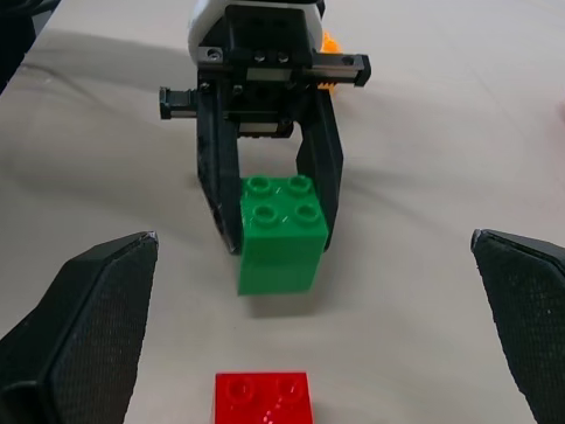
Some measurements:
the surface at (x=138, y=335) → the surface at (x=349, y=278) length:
155 millimetres
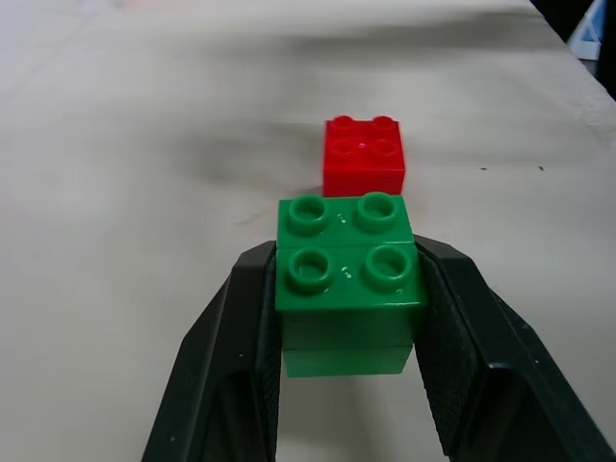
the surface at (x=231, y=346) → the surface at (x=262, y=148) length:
155 millimetres
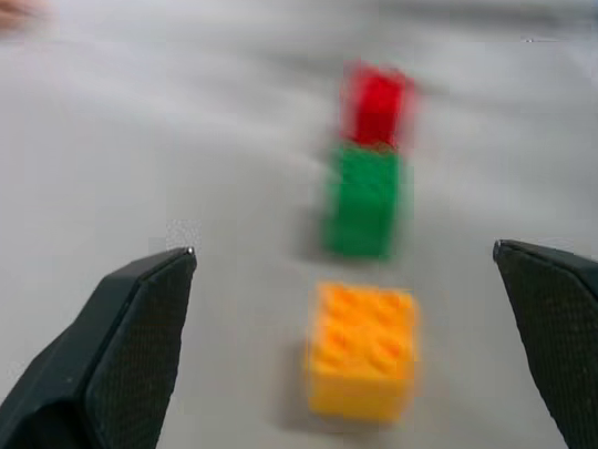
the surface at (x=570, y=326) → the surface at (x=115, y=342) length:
73 millimetres
